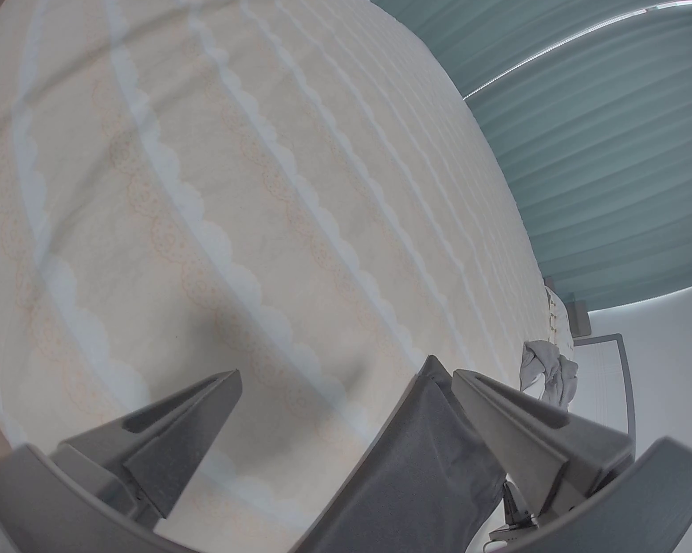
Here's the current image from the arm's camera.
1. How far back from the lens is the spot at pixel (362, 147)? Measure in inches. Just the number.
8.3
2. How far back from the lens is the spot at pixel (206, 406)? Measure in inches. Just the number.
2.6
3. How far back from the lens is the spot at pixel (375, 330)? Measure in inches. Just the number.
6.9
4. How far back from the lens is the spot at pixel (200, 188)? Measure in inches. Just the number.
4.4
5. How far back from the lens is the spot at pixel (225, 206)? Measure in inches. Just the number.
4.8
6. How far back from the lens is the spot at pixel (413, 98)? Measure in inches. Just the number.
13.8
